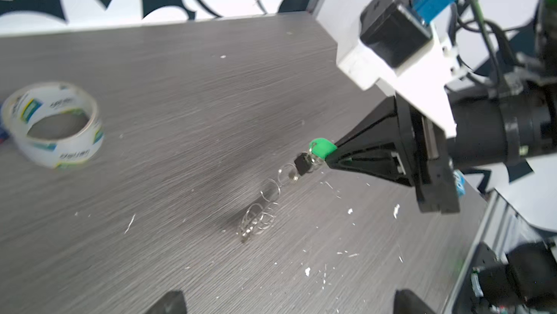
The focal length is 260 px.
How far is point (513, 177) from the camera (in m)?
0.644
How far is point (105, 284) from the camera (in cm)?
27.4
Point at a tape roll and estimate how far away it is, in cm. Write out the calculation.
Position in the image: (45, 100)
Edge pixels: (43, 82), (59, 167)
Apparent size = sqrt((59 - 43)**2 + (167 - 82)**2) = 86 px
True size ~ 9.8 cm
Depth = focal length * true size / apparent size = 260 * 9.8 / 86 = 29.6 cm
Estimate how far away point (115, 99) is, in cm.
39.0
